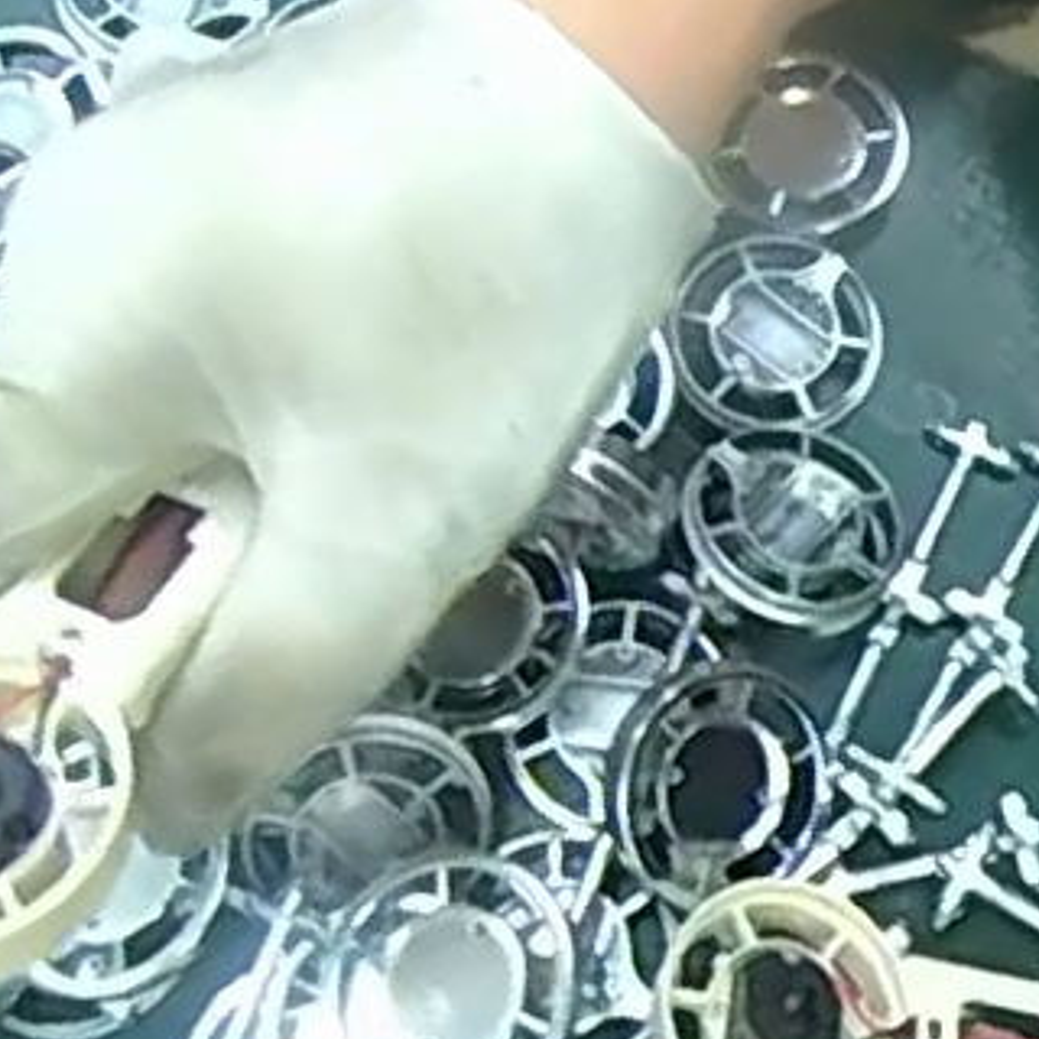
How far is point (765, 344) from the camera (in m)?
0.35
